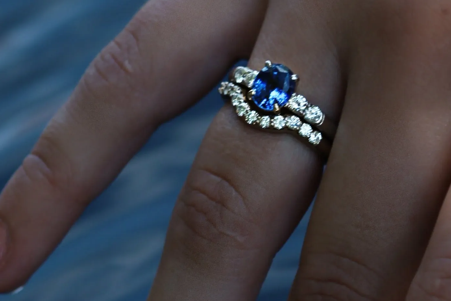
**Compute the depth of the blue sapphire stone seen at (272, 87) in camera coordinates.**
I'd say 24.5 centimetres.

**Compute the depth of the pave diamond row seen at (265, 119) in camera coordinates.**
I'd say 24.4 centimetres.

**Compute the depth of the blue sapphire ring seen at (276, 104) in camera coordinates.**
I'd say 24.5 centimetres.

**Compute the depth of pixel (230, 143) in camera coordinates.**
I'd say 24.6 centimetres.

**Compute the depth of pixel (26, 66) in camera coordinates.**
I'd say 32.3 centimetres.

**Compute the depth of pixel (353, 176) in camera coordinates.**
I'd say 23.5 centimetres.

